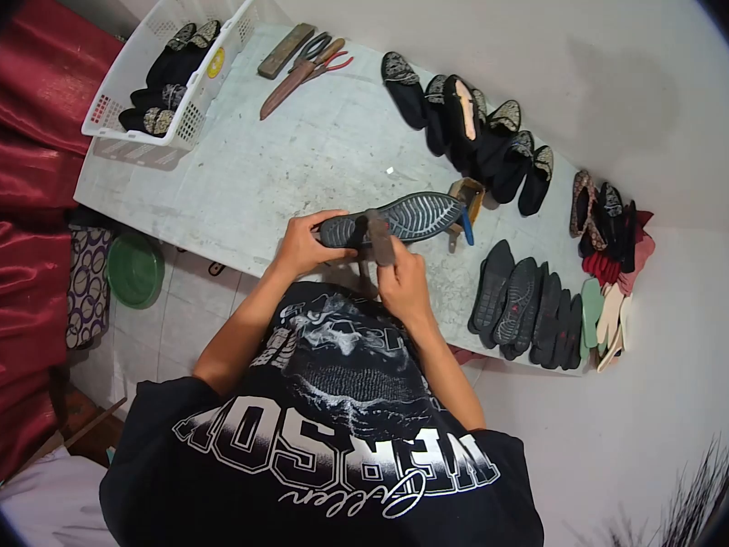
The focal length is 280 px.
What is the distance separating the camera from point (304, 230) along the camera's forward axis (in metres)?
0.445

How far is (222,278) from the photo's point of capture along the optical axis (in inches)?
52.30

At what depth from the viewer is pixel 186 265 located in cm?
130.9

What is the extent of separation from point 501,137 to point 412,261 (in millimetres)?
478

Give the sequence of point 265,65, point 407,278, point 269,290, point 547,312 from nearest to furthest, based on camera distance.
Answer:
point 407,278 → point 269,290 → point 265,65 → point 547,312

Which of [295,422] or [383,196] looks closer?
[295,422]

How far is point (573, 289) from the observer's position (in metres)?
0.747

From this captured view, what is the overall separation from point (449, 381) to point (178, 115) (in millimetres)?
693

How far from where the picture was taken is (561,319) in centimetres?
73.1

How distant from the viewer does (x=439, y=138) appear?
24.61 inches

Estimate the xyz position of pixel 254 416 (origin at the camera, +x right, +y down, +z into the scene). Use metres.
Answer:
(-0.089, 0.117, 0.196)

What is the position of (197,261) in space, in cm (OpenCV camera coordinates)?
(-89.7, -6.4, 131.7)

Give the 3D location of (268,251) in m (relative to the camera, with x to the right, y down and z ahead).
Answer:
(-0.218, -0.050, 0.613)

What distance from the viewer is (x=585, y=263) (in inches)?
29.54

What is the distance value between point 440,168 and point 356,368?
21.64 inches

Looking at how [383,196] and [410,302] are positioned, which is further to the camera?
[383,196]

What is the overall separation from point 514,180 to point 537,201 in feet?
0.397

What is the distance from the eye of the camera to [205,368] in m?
0.345

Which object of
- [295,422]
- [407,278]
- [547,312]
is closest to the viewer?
[295,422]

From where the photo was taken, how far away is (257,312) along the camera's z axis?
1.348 ft

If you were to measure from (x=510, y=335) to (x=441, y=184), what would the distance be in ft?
1.441

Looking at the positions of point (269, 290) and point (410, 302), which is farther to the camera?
point (269, 290)

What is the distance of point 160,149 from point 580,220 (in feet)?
4.086
